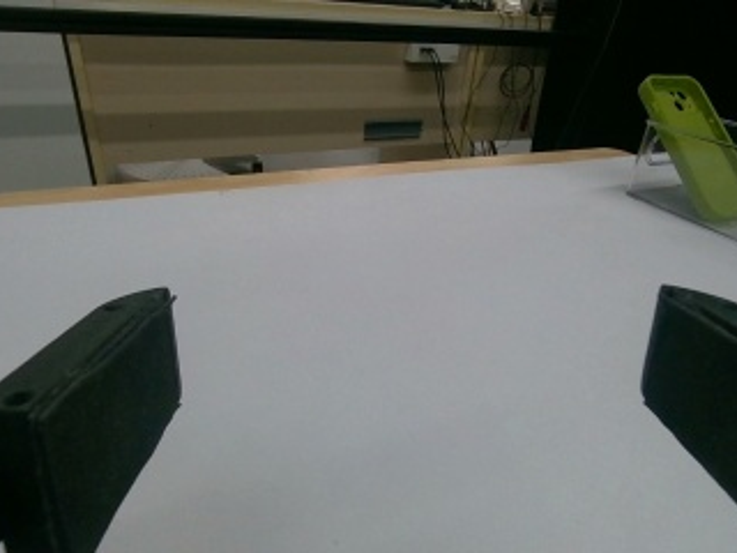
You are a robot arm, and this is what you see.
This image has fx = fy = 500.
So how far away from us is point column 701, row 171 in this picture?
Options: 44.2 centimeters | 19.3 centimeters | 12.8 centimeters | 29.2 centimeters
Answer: 44.2 centimeters
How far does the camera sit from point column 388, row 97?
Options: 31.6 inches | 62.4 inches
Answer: 62.4 inches
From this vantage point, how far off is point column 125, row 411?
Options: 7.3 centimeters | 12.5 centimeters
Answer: 7.3 centimeters
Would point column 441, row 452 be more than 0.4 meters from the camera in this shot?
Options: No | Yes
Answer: No
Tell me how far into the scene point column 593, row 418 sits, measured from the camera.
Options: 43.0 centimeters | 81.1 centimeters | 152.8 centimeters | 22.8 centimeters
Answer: 22.8 centimeters
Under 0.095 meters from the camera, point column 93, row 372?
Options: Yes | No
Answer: Yes
